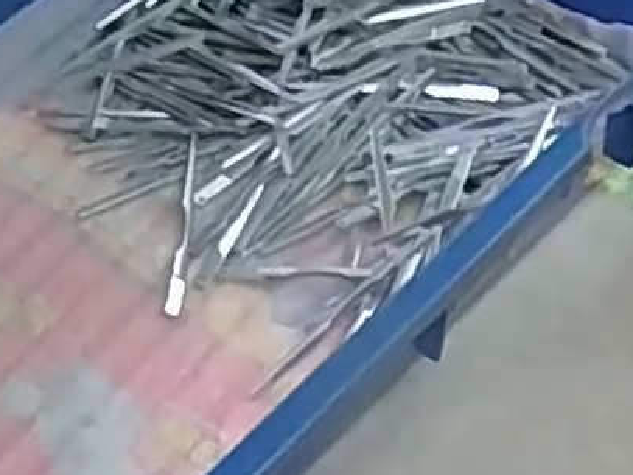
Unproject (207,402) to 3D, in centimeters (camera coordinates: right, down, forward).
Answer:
(-4.6, 6.8, 45.7)

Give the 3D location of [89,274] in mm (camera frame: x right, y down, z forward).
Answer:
(-104, 17, 498)

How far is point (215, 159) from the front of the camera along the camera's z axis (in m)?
0.537

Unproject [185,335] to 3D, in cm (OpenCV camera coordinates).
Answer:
(-5.7, 4.2, 47.9)

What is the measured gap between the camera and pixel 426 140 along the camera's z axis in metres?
0.531

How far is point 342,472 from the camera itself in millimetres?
438

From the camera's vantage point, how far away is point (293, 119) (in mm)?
531

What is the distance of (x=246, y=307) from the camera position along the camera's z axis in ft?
1.603

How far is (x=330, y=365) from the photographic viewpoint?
0.388m

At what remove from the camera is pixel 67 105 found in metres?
0.557

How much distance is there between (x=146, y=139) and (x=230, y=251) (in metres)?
0.083

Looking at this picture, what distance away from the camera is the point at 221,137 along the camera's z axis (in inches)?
21.12

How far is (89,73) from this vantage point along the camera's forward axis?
566mm
